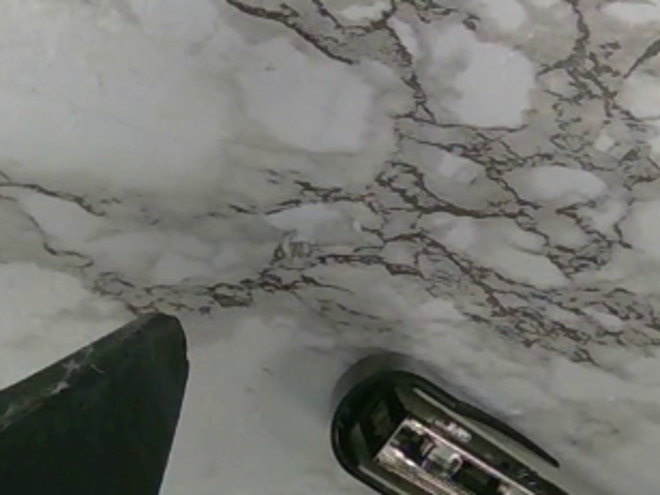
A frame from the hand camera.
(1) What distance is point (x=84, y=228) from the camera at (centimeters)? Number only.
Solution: 22.3
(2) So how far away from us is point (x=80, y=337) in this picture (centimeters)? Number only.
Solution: 22.8
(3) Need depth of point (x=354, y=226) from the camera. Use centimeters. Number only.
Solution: 22.9
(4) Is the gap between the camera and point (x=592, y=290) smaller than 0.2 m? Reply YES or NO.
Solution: NO
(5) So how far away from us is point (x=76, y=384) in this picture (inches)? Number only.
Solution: 4.6
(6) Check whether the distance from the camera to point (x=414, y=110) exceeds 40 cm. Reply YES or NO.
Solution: NO
